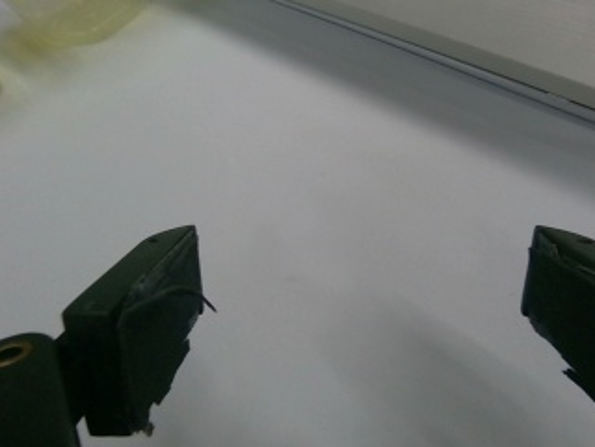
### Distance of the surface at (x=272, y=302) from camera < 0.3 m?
Yes

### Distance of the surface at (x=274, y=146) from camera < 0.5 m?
Yes

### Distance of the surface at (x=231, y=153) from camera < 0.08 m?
No

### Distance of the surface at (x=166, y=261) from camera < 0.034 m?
No

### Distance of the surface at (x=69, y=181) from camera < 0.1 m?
No

